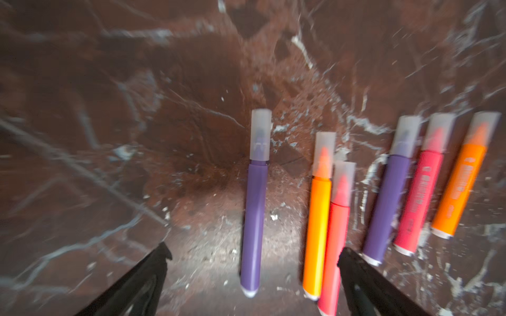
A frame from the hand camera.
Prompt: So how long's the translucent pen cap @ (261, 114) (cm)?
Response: I'd guess 3.8 centimetres.

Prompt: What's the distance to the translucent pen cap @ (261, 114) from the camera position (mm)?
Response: About 137 millimetres from the camera.

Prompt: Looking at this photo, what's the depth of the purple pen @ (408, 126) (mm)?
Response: That's 166 millimetres.

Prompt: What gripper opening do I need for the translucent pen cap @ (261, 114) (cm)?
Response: Just about 1.5 centimetres.

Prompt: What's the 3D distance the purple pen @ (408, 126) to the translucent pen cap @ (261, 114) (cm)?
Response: roughly 14.3 centimetres

